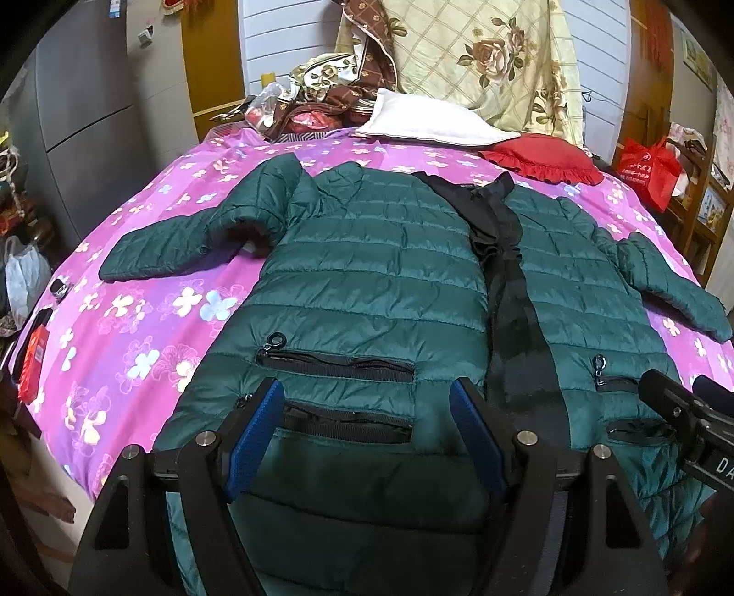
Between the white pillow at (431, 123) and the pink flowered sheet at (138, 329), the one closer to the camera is the pink flowered sheet.
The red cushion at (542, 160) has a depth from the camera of 52.0 cm.
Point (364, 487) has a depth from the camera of 12.1 cm.
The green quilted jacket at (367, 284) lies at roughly 23.5 cm from the camera.
